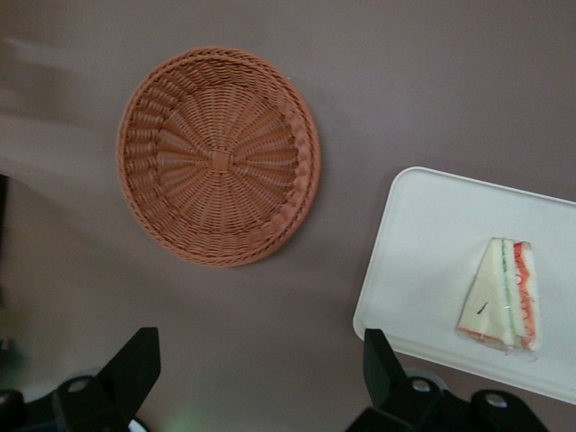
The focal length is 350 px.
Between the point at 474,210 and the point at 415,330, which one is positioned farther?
the point at 415,330

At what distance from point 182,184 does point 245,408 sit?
0.38 metres

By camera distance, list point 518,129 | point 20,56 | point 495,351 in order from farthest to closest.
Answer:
point 20,56 > point 495,351 > point 518,129

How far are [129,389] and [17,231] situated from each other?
2.140 ft

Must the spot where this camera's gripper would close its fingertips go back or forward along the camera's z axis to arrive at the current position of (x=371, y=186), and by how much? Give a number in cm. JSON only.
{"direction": "forward", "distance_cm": 32.8}

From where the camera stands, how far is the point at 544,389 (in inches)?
19.14

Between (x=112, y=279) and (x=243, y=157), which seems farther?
(x=112, y=279)

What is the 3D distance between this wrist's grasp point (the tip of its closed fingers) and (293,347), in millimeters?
413

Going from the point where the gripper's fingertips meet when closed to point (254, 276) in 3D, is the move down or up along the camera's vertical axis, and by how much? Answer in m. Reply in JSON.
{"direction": "down", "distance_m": 0.035}

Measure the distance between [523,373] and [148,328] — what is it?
545mm

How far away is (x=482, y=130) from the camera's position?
455mm

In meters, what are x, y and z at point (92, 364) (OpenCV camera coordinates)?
(-0.358, 0.260, 0.626)

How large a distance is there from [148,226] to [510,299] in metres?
0.50

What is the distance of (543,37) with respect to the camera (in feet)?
1.41

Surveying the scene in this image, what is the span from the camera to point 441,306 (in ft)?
1.63

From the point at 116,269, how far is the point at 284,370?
327 mm

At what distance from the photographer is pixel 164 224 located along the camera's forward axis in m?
0.52

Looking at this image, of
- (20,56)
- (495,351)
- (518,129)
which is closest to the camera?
(518,129)

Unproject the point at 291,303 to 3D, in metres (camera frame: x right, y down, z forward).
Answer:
(0.001, 0.128, 0.539)

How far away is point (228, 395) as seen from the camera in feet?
1.92

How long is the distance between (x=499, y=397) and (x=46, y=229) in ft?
2.30

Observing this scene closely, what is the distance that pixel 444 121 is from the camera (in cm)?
46.1

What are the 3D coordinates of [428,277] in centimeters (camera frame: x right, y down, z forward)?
(19.6, 8.1, 49.3)

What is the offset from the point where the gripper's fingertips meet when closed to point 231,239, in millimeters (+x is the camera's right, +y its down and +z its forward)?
(-74, -24, 352)

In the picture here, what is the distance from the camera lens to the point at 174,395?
0.60 m

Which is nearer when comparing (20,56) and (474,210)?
(474,210)

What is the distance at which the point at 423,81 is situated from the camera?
459 millimetres
